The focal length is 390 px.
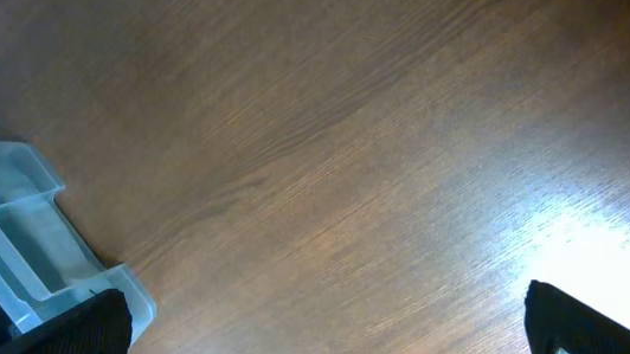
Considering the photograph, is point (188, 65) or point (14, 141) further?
point (14, 141)

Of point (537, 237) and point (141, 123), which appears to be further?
point (141, 123)

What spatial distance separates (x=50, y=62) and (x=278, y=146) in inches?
10.09

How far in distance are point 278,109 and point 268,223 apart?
11.3 centimetres

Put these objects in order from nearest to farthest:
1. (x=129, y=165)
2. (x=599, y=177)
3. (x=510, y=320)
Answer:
1. (x=599, y=177)
2. (x=510, y=320)
3. (x=129, y=165)

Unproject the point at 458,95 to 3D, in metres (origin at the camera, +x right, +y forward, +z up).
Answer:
(0.129, 0.343, 0.073)

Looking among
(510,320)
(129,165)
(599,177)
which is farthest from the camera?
(129,165)

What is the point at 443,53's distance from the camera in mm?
339

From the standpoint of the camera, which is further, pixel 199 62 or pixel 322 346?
pixel 322 346

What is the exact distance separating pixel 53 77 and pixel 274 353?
1.210ft

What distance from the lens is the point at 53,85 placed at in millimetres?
393

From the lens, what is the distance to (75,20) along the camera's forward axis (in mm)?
380

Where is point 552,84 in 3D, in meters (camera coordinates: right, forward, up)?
(0.206, 0.331, 0.080)

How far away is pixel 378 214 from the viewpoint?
369mm

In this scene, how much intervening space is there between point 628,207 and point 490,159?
4.94 inches

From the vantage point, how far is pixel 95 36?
0.379 m

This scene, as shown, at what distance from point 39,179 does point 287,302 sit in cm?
28.7

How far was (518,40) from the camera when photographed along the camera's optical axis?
0.330 m

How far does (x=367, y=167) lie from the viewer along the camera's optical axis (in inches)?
14.30

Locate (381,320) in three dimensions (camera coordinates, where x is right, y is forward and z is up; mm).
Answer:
(66, 384, -142)

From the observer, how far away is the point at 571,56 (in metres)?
0.326

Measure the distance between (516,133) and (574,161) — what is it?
0.056 m

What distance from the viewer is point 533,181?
34.6cm
